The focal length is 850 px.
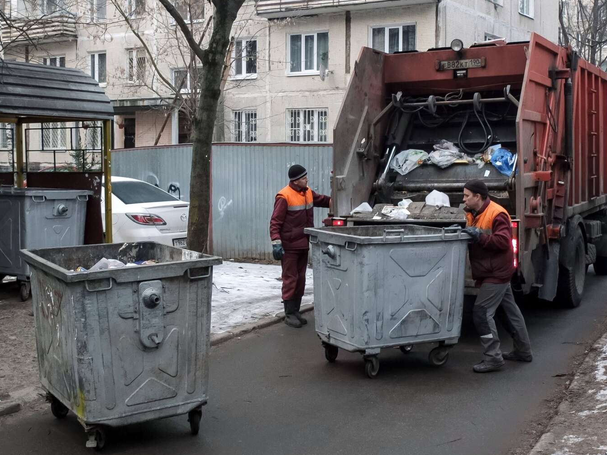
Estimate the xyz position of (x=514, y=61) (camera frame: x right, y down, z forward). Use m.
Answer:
(2.23, -1.75, 9.08)

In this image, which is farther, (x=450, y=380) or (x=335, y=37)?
(x=335, y=37)

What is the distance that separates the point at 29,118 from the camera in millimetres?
10151

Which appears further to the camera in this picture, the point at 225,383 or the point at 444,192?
the point at 444,192

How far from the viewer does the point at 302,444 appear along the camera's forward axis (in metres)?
5.14

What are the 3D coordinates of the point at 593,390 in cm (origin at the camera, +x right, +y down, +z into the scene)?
(208, 117, 617)

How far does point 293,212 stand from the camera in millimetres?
8582

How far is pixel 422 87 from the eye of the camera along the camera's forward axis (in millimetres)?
9725

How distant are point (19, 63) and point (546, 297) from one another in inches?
245

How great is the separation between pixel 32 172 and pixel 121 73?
61.2ft

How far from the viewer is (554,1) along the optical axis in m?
31.3

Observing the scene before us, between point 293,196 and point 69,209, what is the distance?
2.60 m

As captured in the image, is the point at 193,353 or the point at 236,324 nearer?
the point at 193,353

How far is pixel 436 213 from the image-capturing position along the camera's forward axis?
26.6 feet

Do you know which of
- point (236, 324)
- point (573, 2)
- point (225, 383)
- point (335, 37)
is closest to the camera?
point (225, 383)

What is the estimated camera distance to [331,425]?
551 centimetres

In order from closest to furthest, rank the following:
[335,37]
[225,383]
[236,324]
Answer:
[225,383], [236,324], [335,37]

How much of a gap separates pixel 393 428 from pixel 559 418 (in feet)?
3.51

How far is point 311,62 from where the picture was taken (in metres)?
26.5

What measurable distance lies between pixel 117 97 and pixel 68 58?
284cm

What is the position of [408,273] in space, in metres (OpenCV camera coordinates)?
(0.82, 0.36, 6.65)

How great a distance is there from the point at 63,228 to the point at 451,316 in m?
4.57

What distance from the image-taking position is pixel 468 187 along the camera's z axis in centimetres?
688
